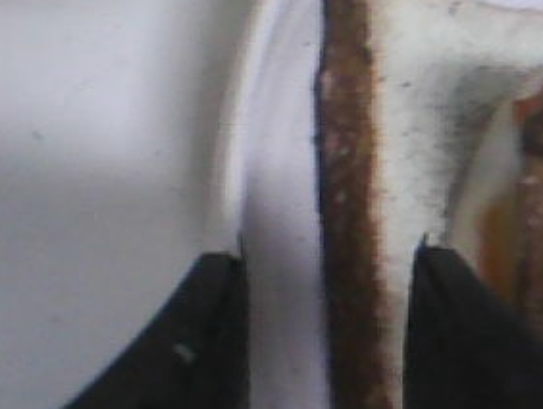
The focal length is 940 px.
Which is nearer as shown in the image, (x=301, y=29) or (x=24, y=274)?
(x=24, y=274)

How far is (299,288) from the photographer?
0.177 m

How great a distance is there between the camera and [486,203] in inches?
6.53

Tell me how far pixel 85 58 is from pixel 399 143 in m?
0.057

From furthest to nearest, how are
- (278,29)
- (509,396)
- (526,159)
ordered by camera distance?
(278,29), (526,159), (509,396)

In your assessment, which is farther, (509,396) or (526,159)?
(526,159)

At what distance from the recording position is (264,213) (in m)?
0.174

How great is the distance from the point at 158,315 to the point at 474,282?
1.43 inches

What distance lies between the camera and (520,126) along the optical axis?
0.510 ft

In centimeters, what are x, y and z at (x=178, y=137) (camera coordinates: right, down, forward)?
(-1.7, -1.2, 17.0)

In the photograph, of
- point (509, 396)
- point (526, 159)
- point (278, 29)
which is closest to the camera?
point (509, 396)

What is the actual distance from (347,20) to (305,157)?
0.028m

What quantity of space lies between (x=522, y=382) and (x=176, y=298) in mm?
40

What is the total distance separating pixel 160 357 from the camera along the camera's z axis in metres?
0.093

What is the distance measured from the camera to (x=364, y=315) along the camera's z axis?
0.169 metres

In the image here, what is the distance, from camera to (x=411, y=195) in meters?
0.172

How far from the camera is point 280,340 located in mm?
172

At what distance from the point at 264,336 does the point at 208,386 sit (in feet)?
0.246

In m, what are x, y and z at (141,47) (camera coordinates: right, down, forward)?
(-0.023, -0.028, 0.166)

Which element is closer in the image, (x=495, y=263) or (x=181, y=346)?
(x=181, y=346)

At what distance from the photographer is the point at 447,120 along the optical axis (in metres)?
0.178

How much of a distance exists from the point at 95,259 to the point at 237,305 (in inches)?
2.06

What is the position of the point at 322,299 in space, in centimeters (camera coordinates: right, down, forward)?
(1.0, 1.8, 17.8)
